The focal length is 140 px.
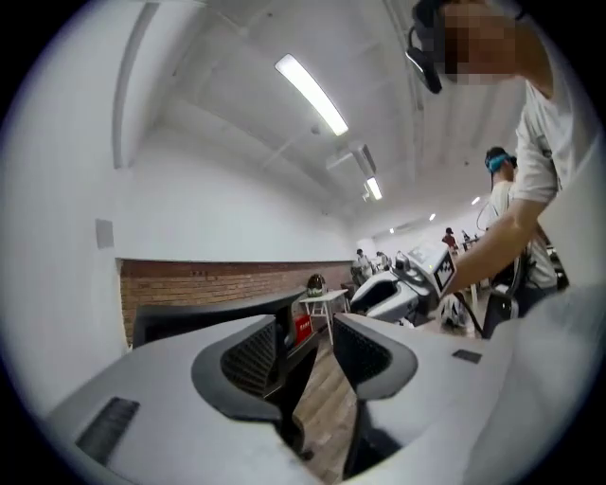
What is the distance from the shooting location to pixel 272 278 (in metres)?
2.226

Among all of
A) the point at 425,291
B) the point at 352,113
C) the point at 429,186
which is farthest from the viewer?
the point at 429,186

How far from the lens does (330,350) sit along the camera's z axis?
6.256 feet

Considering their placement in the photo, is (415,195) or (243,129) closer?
(243,129)

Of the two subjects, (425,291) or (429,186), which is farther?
(429,186)

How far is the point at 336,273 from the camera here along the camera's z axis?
13.212ft

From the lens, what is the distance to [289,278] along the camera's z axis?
253.3 cm

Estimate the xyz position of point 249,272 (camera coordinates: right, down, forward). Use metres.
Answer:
(-0.786, 0.424, 1.937)

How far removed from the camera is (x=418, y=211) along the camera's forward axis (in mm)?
4197

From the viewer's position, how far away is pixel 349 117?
206.6cm

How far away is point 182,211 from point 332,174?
2.547 meters

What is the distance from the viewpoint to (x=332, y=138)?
2449mm

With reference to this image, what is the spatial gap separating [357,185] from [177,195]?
10.877ft

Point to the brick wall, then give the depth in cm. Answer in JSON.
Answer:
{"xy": [199, 283], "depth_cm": 135.2}

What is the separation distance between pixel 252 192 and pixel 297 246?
1332 mm

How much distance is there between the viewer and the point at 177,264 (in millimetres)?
1216

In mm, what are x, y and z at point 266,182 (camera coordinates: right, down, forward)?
(-746, -1183, 2621)

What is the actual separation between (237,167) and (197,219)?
3.967 feet
